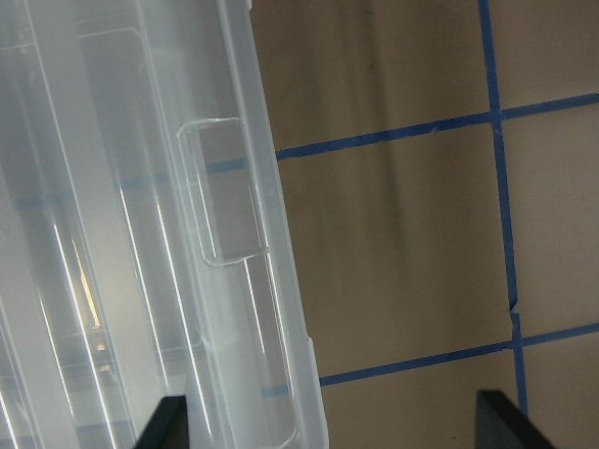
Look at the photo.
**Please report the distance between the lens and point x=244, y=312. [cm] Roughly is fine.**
36 cm

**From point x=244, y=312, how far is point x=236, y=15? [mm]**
205 mm

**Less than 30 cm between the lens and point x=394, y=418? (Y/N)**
N

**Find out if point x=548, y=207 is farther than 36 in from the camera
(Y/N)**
N

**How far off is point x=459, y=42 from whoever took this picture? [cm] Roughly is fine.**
45 cm

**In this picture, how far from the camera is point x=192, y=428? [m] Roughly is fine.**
0.37 m

